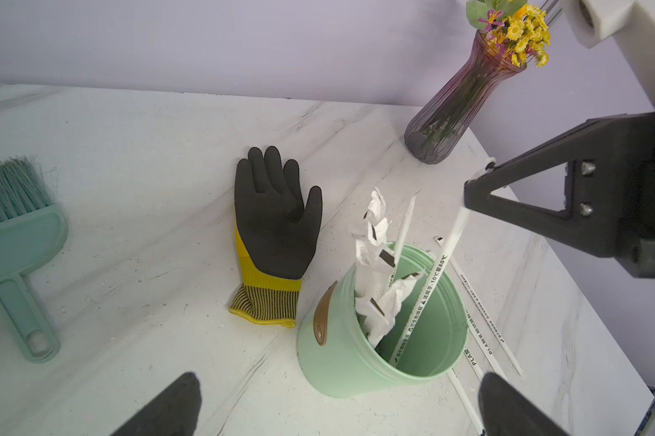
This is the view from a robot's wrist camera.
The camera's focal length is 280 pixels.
Operator: To push the teal hand brush located at (20, 229) away from the gripper, which side of it should your hand go on, right or left, as seen from the camera? Answer in JSON.
Robot: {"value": "right"}
Operator: If x runs from the photo's left edge rightward, is the glove located at (278, 224)'s x minus the teal hand brush located at (20, 229)'s x negative? Answer in JSON.
Robot: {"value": "no"}
